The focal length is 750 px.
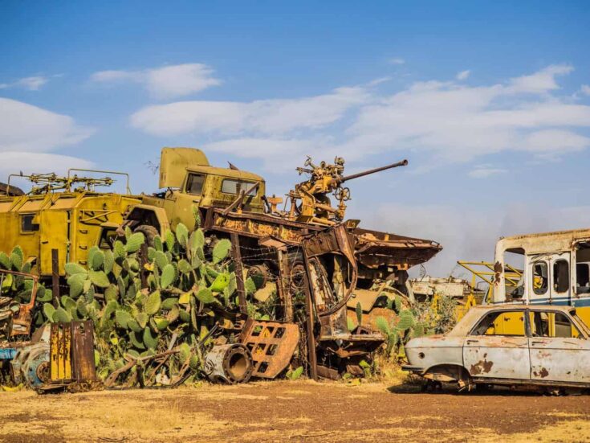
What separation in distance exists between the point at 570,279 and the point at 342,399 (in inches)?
176

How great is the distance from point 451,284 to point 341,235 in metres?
7.18

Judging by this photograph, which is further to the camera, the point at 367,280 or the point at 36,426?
the point at 367,280

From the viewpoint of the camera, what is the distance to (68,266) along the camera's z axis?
16.6 metres

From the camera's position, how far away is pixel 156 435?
8.18 metres

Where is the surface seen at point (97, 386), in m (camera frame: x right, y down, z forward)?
(-3.17, 2.64, 12.05)

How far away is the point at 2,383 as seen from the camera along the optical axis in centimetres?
1370

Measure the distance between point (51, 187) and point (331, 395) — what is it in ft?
38.7

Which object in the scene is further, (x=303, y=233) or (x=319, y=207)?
(x=319, y=207)

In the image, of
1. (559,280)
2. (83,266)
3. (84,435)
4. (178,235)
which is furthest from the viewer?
(83,266)

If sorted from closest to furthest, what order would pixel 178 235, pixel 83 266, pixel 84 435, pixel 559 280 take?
pixel 84 435, pixel 559 280, pixel 178 235, pixel 83 266

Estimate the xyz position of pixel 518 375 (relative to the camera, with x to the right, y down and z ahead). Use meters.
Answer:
(3.08, 2.13, 10.36)

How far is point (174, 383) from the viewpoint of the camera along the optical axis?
1316 cm

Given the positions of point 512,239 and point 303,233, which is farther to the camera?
point 303,233

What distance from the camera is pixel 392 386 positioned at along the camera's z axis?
12562 millimetres

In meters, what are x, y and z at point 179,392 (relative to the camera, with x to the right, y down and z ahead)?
(-1.83, 2.71, 11.89)

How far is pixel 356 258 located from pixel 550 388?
713 centimetres

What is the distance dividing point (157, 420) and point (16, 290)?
9.22 m

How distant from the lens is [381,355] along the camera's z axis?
48.4 feet

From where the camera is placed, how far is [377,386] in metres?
12.7

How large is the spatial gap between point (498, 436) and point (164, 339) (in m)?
8.53

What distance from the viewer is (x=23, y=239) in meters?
19.1

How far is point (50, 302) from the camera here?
17.8m
